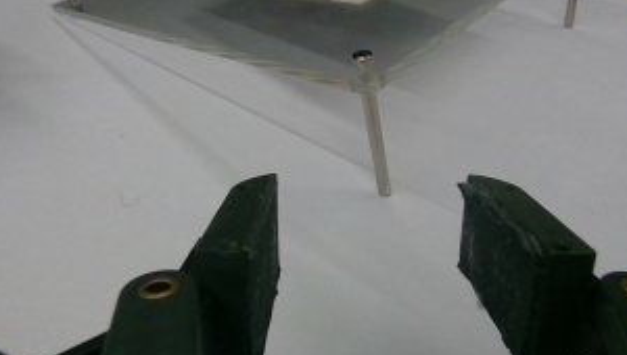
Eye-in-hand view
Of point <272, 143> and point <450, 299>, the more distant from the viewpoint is point <272, 143>.
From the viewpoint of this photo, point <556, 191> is 8 in away.
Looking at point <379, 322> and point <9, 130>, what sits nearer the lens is point <379, 322>.
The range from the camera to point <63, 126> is 11 in.
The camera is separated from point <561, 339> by 3 in.
